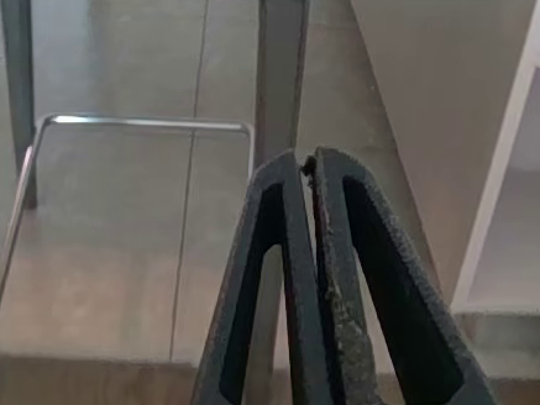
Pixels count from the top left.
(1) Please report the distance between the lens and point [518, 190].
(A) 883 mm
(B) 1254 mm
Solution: (B) 1254 mm
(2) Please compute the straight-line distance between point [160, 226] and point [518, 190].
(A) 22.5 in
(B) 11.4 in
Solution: (A) 22.5 in
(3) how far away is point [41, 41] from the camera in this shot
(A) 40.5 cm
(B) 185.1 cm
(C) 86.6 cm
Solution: (B) 185.1 cm
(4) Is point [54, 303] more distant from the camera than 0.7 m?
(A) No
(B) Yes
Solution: (B) Yes
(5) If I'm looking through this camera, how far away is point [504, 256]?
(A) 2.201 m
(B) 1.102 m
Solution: (B) 1.102 m
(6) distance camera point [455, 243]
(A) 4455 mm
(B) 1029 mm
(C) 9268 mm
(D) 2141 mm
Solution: (B) 1029 mm
